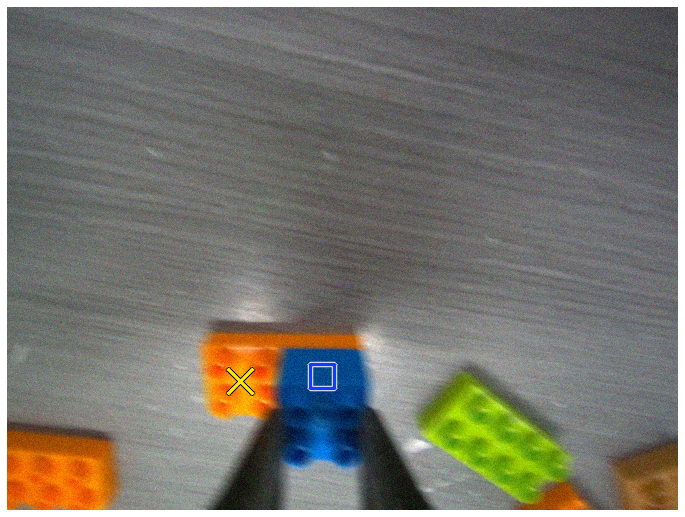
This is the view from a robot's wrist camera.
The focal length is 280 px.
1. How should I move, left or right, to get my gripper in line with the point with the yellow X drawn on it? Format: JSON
{"estimate": "left"}
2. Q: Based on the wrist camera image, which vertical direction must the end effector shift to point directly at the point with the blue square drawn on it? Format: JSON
{"estimate": "up"}
